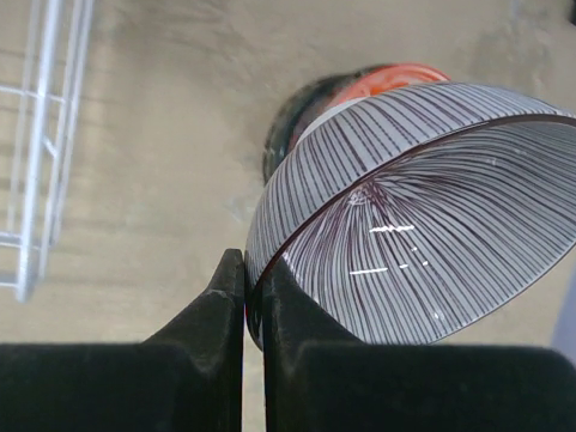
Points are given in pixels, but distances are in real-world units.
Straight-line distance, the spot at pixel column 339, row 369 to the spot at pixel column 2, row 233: 13.4 in.
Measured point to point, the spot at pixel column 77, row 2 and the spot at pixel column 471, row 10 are 11.8 in apart.
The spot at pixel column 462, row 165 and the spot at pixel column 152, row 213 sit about 9.4 in from each other.
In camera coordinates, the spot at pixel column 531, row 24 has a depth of 16.0 in.
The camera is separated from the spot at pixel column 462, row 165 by 6.4 in.
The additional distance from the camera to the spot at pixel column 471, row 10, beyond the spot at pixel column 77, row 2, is 3.8 in.
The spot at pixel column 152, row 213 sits 13.4 in from the camera.
